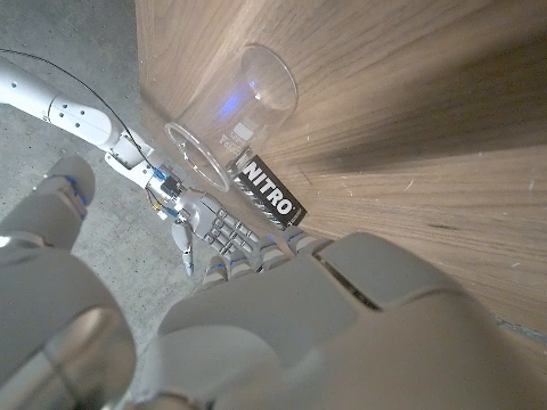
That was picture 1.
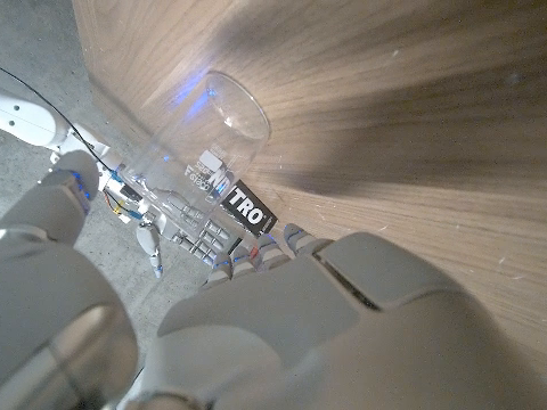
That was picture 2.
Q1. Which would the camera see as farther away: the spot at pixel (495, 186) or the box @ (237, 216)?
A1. the box @ (237, 216)

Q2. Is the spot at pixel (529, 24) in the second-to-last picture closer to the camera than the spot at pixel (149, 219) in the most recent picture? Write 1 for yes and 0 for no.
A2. 1

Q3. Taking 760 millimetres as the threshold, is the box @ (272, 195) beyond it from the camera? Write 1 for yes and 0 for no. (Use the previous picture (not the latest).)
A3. 0

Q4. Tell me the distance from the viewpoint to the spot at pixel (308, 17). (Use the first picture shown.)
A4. 167 millimetres

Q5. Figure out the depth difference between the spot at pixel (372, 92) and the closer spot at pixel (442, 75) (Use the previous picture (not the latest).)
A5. 33 millimetres

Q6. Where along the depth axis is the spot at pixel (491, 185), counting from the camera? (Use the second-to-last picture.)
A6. 179 millimetres

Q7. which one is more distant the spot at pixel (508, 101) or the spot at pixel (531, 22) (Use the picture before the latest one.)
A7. the spot at pixel (508, 101)

